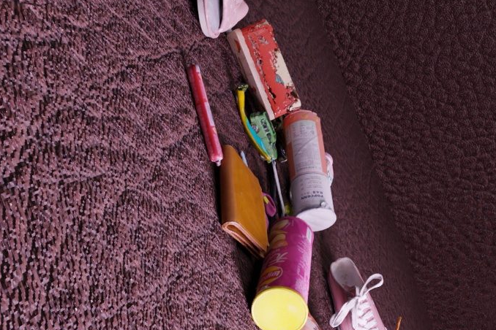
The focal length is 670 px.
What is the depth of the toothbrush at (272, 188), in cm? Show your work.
Edge pixels: (271, 161), (275, 221)
Actual size across the line of sight ≈ 10.0 cm
Size in pixels = √((275 − 271)² + (221 − 161)²) = 60 px
Depth = focal length × actual size ÷ size in pixels = 670 × 10.0 ÷ 60 = 111.7 cm
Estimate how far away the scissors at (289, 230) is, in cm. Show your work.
Edge pixels: (275, 161), (259, 297)
Actual size across the line of sight ≈ 21.7 cm
Size in pixels = √((275 − 259)² + (297 − 161)²) = 137 px
Depth = focal length × actual size ÷ size in pixels = 670 × 21.7 ÷ 137 = 106.1 cm
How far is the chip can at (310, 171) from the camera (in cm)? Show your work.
Edge pixels: (304, 110), (316, 232)
Actual size across the line of sight ≈ 21.2 cm
Size in pixels = √((316 − 304)² + (232 − 110)²) = 123 px
Depth = focal length × actual size ÷ size in pixels = 670 × 21.2 ÷ 123 = 115.5 cm
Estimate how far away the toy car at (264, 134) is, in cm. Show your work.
Edge pixels: (251, 113), (276, 159)
Actual size across the line of sight ≈ 9.0 cm
Size in pixels = √((276 − 251)² + (159 − 113)²) = 52 px
Depth = focal length × actual size ÷ size in pixels = 670 × 9.0 ÷ 52 = 116.0 cm
